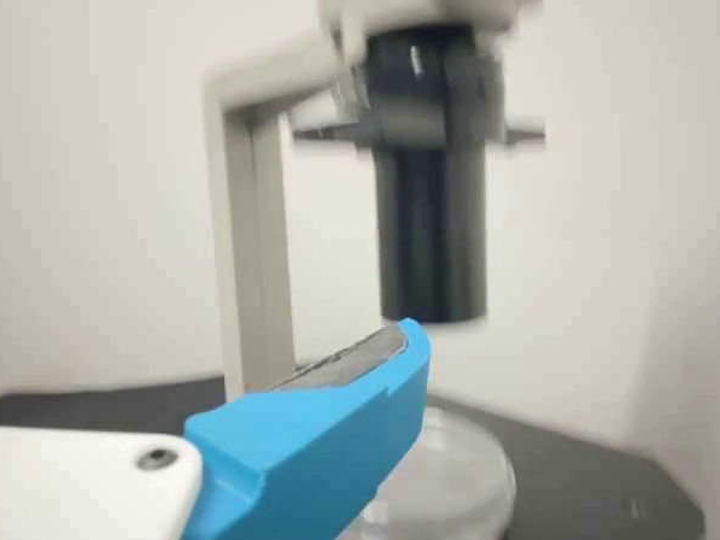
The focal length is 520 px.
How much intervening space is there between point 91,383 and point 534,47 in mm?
894

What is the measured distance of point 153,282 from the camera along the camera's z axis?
89.8 cm

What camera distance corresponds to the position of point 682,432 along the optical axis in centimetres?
36.5

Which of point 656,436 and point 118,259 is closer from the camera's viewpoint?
point 656,436

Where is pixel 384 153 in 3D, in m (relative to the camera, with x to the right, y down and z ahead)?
(0.010, -0.046, 0.209)

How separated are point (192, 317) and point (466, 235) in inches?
30.70

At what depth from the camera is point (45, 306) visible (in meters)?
0.916

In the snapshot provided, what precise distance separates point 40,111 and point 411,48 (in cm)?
86.9

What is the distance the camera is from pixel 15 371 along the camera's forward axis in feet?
3.082

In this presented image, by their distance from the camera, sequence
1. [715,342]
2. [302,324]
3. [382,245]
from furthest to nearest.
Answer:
1. [302,324]
2. [715,342]
3. [382,245]

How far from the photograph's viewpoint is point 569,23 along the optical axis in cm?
40.5

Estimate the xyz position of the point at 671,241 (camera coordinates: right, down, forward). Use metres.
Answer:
(0.213, -0.020, 0.369)

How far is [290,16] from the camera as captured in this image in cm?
63.9

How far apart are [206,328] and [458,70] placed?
0.804 meters

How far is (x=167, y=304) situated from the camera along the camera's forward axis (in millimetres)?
905

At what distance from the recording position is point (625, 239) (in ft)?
1.291

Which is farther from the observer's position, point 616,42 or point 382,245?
point 616,42
